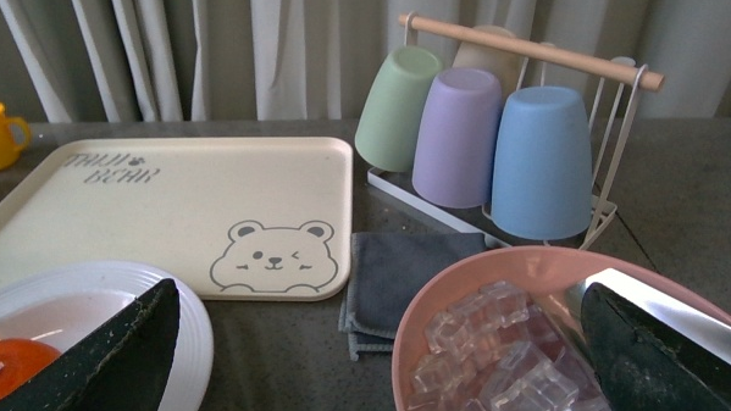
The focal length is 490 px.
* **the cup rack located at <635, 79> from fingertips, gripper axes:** Right 20.8 centimetres, down 4.0 centimetres, forward 27.3 centimetres.
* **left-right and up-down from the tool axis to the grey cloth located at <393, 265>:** Right 3.7 centimetres, down 20.1 centimetres.
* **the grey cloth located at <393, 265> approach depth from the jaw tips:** 25.6 centimetres.
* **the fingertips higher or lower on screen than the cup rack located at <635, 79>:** Lower.
